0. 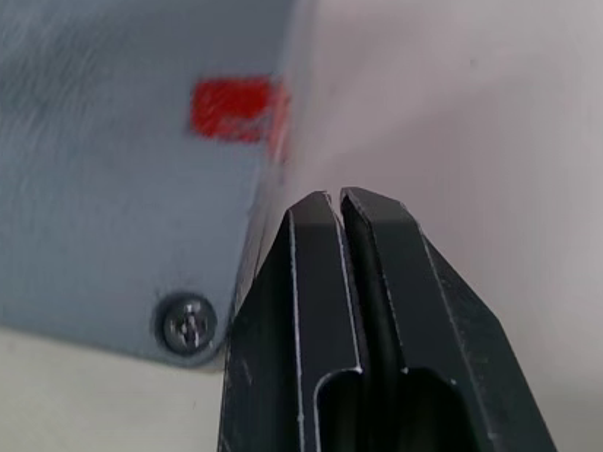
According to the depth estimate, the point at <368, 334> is 2.7in from the camera.
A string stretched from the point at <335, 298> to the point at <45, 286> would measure 1.5in.
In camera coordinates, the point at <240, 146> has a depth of 3.1in.
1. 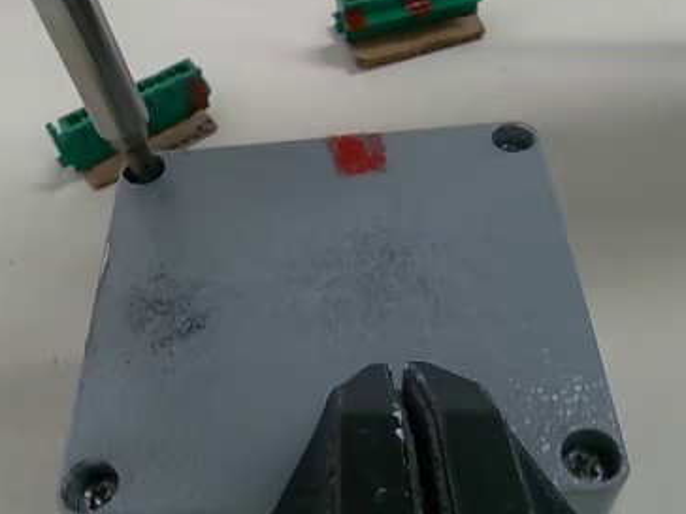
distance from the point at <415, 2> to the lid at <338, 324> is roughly 6.3in
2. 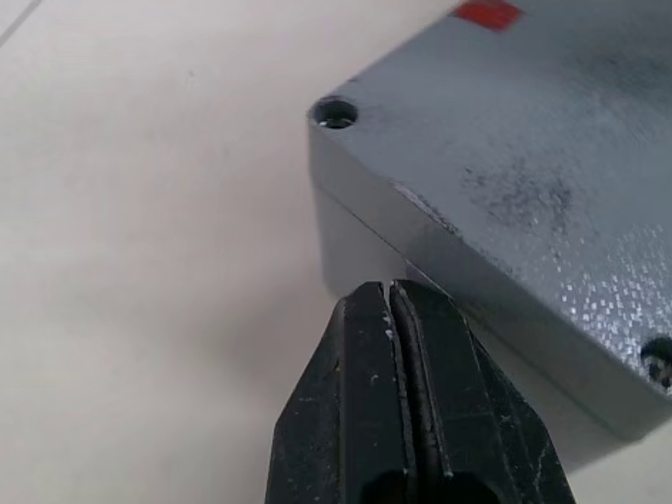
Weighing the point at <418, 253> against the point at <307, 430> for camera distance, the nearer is the point at <307, 430>.
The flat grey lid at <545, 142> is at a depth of 3.5in.
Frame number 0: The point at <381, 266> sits 2.9in from the camera.
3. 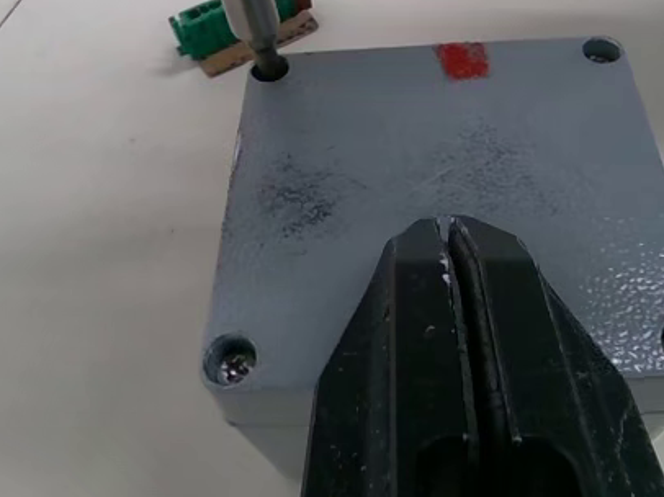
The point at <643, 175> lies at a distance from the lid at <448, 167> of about 1.3in.
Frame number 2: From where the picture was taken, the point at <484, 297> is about 3.2in away.
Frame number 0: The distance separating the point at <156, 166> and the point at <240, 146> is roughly 0.5in.
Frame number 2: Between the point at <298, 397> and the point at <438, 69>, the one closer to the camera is the point at <298, 397>.
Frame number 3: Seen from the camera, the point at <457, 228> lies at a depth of 3.9in.
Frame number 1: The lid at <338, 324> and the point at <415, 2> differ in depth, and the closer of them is the lid at <338, 324>.
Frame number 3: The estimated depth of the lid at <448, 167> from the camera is 4.3in.
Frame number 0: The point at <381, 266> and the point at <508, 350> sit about 0.7in from each other.
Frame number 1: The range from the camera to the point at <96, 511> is 3.7in.
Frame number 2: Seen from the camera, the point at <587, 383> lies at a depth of 3.0in.
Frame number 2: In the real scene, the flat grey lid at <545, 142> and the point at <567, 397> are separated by 1.6in, point to point.
